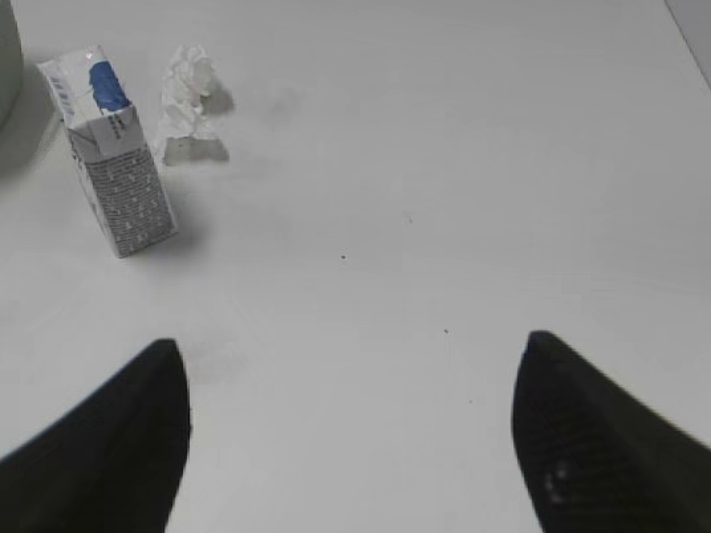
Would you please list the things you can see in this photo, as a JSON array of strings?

["carton", "crumpled white tissue", "pale tabletop", "dark gripper fingers", "partly visible rounded object at the left edge"]

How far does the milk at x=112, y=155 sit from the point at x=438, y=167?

21.7 cm

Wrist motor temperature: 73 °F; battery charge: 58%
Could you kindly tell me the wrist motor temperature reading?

73 °F

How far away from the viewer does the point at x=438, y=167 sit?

45.5 cm

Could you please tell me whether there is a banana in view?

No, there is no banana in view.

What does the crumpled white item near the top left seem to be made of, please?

It seems to be made of thin paper, like a tissue.

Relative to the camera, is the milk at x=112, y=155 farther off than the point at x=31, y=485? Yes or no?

Yes

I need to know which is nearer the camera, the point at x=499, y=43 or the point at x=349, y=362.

The point at x=349, y=362

